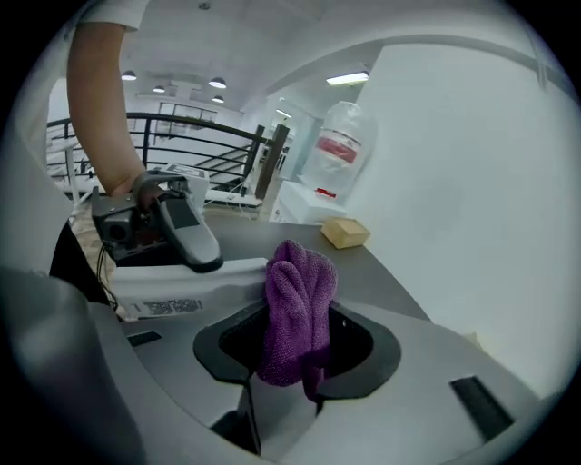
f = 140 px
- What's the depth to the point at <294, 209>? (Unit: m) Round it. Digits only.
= 0.6
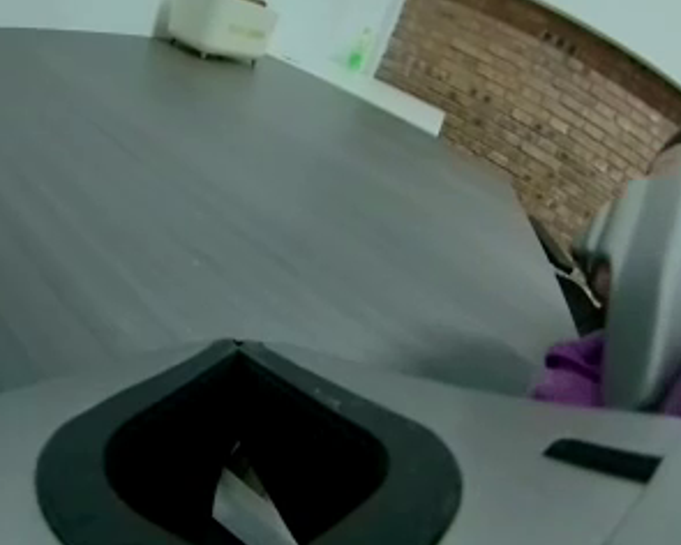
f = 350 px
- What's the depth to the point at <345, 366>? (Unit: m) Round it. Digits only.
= 0.1
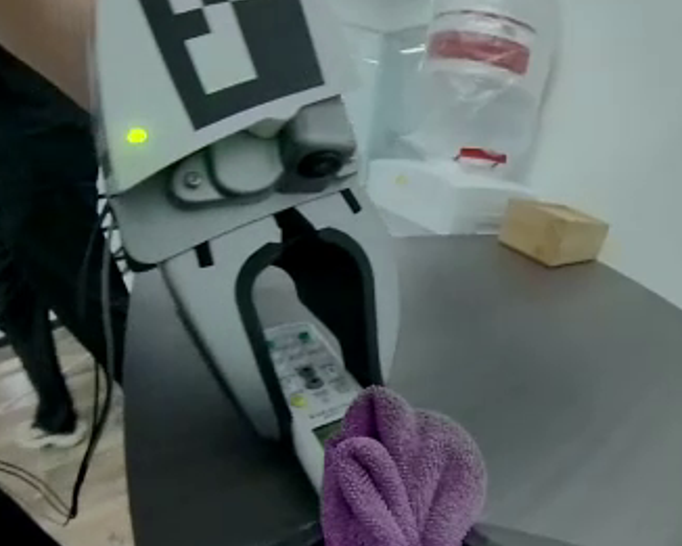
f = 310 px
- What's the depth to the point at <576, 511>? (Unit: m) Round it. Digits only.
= 0.1
